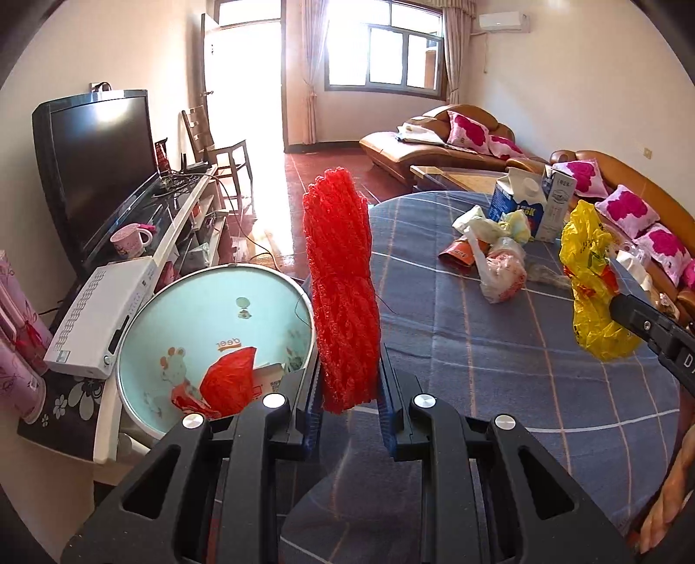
Q1. The surface at [481, 386] or the surface at [511, 244], which one's closer?
a) the surface at [511, 244] b) the surface at [481, 386]
A1. b

Q2. Which lies at the greater depth: the surface at [335, 220] or the surface at [254, 75]?
a) the surface at [335, 220] b) the surface at [254, 75]
A2. b

Q3. how far is it the surface at [254, 75] to the surface at [511, 244]
a) 3.58 m b) 2.21 m c) 1.37 m
A3. a

Q4. How far is it from the surface at [516, 162] over to the surface at [251, 132]?
a) 0.75 m b) 3.05 m c) 1.51 m
A4. b

Q5. distance from the surface at [234, 73] to the surface at [335, 220]?
a) 3.62 m b) 1.90 m c) 6.92 m d) 0.99 m
A5. a

Q6. How far back from the lens is the surface at [516, 162]?
a) 1.80 m b) 0.86 m
A6. a

